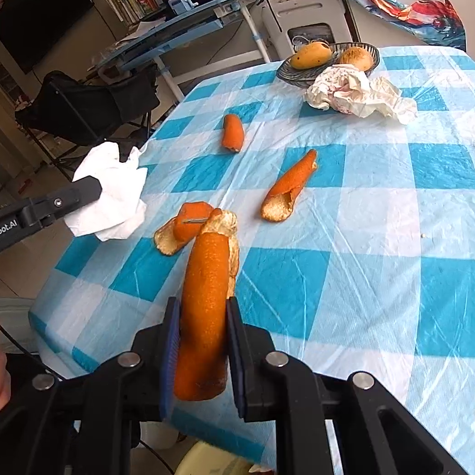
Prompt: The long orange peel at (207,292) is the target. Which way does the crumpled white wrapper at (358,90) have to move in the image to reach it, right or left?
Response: Left

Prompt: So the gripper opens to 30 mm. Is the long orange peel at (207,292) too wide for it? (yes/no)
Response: No

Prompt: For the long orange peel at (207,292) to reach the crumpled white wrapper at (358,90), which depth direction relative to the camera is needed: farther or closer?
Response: Farther

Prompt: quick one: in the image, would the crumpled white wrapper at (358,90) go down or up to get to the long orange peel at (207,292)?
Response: Down

